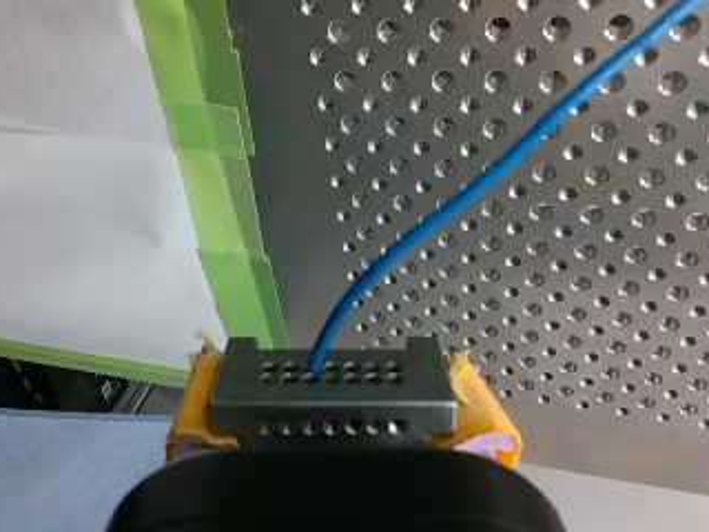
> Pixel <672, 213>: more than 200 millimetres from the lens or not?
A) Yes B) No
A)
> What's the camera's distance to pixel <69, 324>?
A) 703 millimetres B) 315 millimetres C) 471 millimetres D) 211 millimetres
C)
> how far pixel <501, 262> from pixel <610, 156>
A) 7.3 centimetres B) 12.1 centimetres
A)
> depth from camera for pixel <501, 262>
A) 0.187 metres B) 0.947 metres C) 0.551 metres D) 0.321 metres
D)
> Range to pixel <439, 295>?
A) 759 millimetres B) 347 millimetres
B)
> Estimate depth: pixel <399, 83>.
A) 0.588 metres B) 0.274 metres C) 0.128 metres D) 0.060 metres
B)
